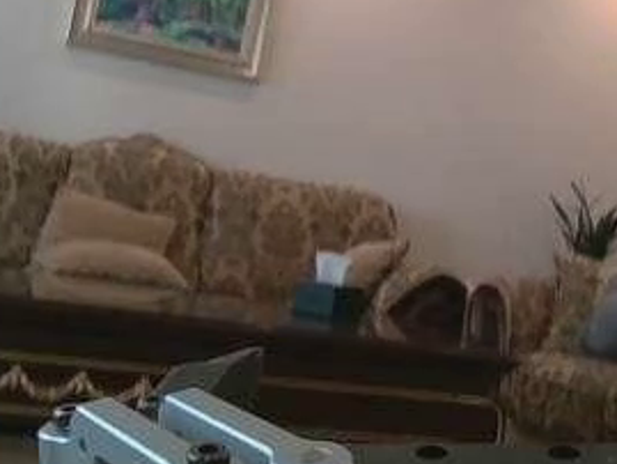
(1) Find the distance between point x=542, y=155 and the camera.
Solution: about 13.9 feet
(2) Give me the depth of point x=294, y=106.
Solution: about 13.1 feet
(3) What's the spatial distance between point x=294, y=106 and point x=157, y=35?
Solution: about 2.1 feet
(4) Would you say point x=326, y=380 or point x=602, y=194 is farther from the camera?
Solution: point x=602, y=194
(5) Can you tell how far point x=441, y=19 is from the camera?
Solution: about 13.6 feet
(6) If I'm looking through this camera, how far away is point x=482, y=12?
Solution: about 13.7 feet
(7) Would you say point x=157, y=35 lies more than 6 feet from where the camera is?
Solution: yes
